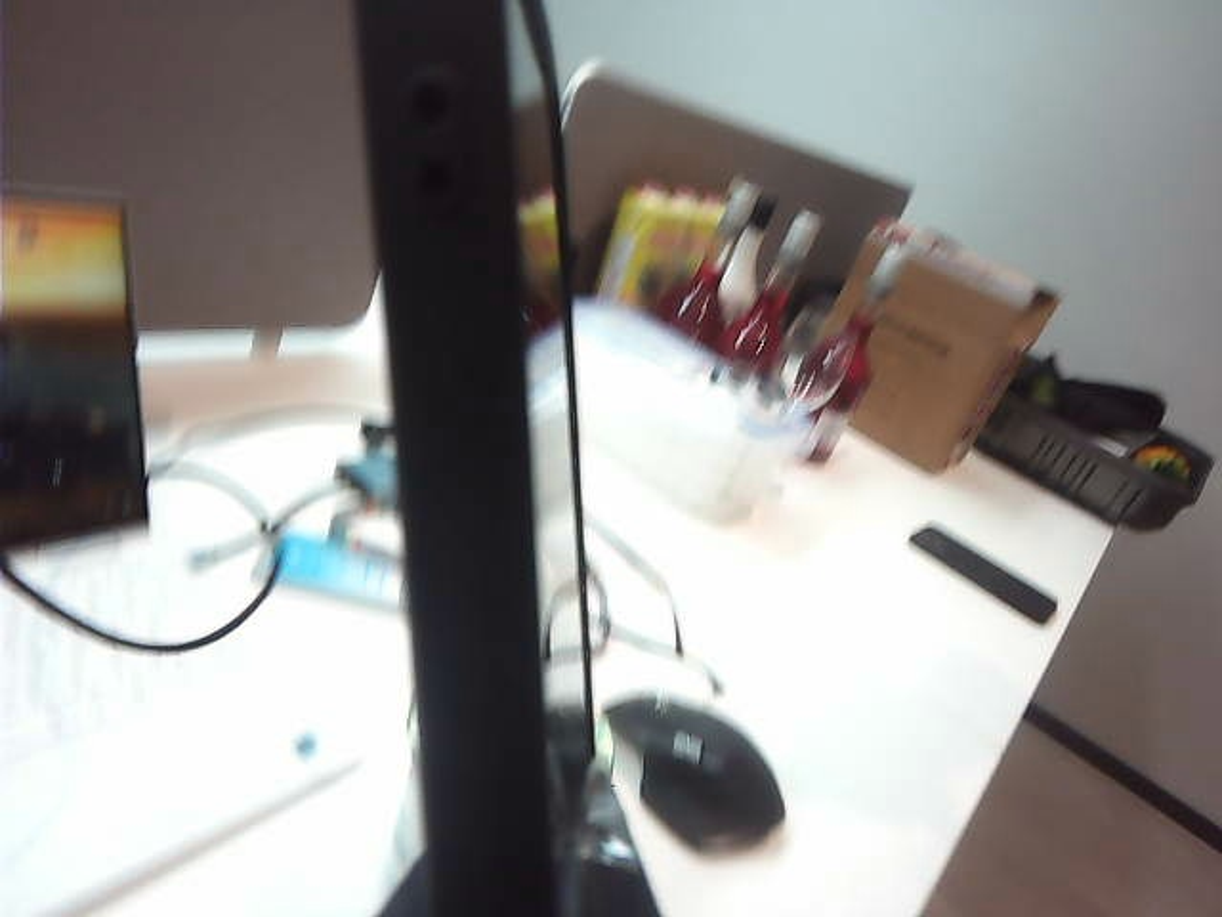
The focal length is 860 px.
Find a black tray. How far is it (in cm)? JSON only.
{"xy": [1024, 438], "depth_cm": 142.3}
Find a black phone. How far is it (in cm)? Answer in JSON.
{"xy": [1033, 602], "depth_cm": 96.3}
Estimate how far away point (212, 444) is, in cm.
64.9
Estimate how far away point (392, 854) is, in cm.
39.4
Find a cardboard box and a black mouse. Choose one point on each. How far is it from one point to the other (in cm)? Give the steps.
Cardboard box: at (961, 316), depth ≈ 119.3 cm
Black mouse: at (707, 782), depth ≈ 48.3 cm
Difference in the image plane ≈ 56.0 cm
Depth difference = 119.3 - 48.3 = 71.0 cm
Total distance = √(difference in the image plane² + depth difference²) = √(56.0² + 71.0²) = 90.4 cm
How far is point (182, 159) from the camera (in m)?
0.640
